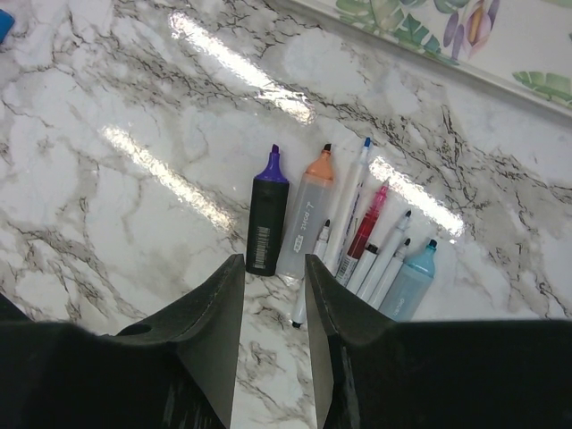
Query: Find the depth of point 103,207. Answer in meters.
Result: 0.298
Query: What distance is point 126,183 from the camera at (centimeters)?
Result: 29.3
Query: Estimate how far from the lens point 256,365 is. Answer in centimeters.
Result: 29.1
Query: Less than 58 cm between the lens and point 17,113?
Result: Yes
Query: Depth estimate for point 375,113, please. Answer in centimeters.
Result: 25.6
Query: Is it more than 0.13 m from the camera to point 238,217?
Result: Yes
